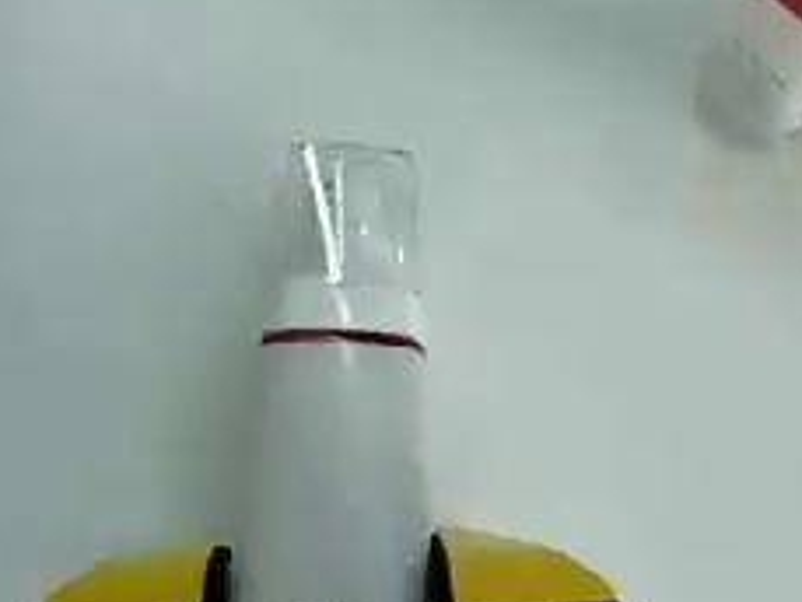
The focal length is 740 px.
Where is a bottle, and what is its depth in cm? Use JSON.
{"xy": [330, 558], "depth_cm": 9.7}
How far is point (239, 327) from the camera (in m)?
0.15
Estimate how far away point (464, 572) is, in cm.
9.6
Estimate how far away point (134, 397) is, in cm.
14.3
